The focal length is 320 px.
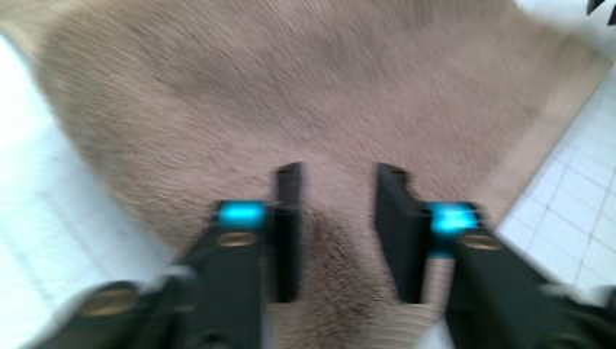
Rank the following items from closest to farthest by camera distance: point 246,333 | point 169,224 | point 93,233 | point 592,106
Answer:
point 246,333, point 169,224, point 93,233, point 592,106

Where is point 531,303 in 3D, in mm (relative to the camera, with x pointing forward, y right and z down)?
(53, 37, 22)

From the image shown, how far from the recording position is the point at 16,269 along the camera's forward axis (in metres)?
0.130

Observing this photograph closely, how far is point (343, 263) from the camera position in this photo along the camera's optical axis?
0.121 m

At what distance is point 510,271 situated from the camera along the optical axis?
60mm

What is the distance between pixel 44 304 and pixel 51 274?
1.2 centimetres

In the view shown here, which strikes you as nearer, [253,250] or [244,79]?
[253,250]

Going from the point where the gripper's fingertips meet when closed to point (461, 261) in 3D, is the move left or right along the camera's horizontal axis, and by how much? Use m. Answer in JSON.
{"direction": "right", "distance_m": 0.022}

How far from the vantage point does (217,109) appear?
162 millimetres

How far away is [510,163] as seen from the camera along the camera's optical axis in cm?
18.5

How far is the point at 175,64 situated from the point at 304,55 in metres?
0.071

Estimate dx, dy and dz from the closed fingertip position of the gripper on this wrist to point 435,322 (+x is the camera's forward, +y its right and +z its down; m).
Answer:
(0.002, 0.037, 0.047)

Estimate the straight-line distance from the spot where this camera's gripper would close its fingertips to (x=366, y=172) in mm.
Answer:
55

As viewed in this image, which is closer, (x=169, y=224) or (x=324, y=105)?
(x=169, y=224)

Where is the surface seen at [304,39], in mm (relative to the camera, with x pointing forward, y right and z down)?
(184, -2, -79)

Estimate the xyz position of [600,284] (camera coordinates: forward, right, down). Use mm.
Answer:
(152, 142, 53)

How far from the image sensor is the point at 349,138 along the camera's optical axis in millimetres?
175

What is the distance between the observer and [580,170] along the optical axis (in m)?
0.192

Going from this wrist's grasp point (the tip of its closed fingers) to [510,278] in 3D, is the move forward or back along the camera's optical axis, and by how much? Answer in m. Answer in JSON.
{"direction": "back", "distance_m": 0.055}

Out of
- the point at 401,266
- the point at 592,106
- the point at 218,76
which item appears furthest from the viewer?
the point at 592,106

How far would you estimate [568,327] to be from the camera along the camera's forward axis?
0.048 m

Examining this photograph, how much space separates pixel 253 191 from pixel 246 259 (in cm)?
7.4

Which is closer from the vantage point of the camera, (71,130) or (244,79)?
(71,130)

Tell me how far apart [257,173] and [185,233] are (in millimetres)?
45

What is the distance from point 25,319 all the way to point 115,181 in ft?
0.204

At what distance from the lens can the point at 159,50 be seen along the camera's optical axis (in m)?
0.159
